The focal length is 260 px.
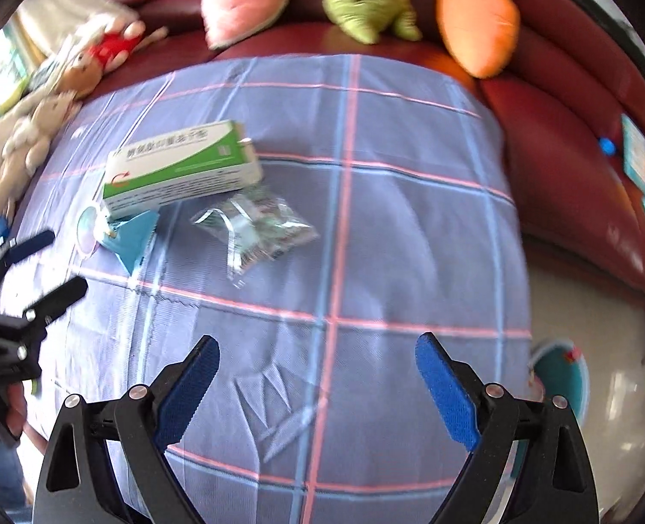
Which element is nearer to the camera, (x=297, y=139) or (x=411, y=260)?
(x=411, y=260)

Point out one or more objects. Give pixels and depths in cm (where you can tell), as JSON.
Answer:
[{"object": "clear wrapper", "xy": [258, 230]}, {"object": "teal bin", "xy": [562, 376]}, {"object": "checked bench", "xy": [365, 256], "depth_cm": 23.0}]

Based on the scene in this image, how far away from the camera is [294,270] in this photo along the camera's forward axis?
0.743 ft

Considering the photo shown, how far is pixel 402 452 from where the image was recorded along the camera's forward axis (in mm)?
172

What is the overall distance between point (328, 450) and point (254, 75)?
489mm

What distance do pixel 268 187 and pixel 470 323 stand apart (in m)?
0.235

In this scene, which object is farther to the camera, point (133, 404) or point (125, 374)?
point (125, 374)

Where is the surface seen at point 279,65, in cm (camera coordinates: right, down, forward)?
(-6.8, -32.2, 33.9)

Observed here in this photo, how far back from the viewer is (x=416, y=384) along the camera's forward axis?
0.192 metres

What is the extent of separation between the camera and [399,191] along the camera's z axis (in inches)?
9.94

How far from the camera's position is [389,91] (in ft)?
1.030

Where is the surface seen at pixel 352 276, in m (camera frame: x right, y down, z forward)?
(0.025, 0.012, 0.224)

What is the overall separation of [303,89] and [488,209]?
28.7 centimetres

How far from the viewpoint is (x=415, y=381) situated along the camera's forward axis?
19.3 cm

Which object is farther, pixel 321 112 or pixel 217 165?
pixel 321 112

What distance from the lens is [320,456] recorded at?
173mm

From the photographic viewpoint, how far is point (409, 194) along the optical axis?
25.1cm

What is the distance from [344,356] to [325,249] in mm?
93
